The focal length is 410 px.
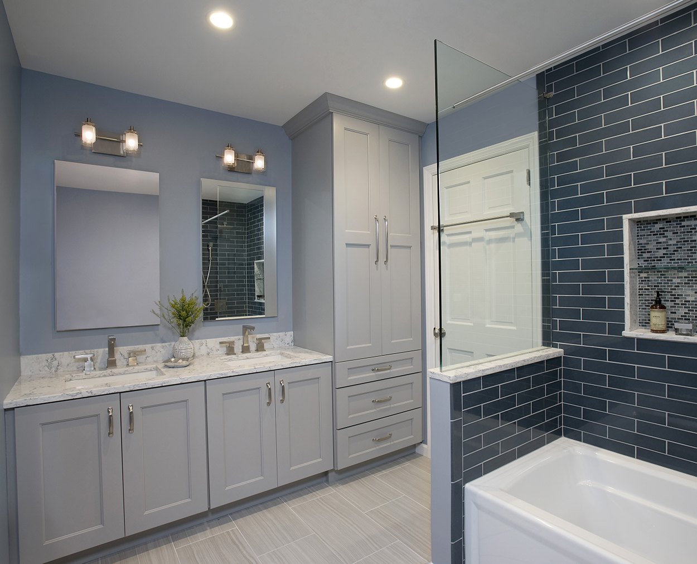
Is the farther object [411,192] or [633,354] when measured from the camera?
[411,192]

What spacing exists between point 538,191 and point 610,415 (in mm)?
1293

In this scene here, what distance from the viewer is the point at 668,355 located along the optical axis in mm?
1966

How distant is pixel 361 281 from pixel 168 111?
1801 mm

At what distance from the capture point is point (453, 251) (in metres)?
1.95

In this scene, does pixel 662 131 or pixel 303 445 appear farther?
pixel 303 445

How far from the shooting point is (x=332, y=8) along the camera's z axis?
6.30ft

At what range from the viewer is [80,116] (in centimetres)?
253

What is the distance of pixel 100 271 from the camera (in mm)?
2561

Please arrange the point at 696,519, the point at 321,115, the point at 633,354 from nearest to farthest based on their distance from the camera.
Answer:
the point at 696,519 → the point at 633,354 → the point at 321,115

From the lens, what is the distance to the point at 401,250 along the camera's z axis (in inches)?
126

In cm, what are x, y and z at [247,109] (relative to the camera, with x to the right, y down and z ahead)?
(-75, -127, 299)

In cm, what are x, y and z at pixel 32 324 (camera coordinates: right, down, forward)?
(-185, 25, 238)

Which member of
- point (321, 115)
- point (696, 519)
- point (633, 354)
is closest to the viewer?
point (696, 519)

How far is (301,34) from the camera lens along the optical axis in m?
2.12

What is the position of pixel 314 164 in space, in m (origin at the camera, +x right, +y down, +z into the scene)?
(-0.25, -0.88, 3.06)

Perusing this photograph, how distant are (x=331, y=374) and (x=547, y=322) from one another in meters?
1.45

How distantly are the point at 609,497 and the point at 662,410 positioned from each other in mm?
500

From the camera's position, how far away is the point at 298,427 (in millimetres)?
2715

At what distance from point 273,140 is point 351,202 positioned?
932mm

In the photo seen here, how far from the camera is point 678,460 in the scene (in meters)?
1.94

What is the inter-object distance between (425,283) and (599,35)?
1.90m

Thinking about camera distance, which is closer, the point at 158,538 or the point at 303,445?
the point at 158,538
